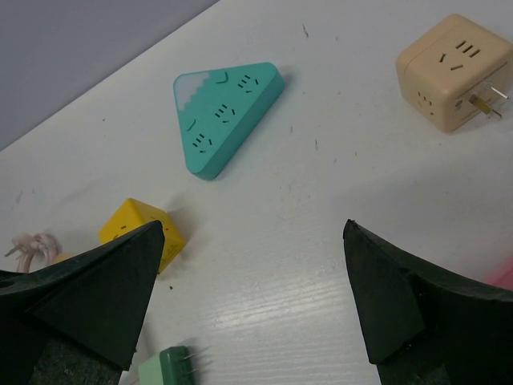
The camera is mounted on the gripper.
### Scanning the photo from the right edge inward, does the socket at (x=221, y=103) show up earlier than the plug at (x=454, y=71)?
No.

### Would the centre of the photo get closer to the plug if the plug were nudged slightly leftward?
Yes.

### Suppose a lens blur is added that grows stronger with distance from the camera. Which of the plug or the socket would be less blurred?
The plug.

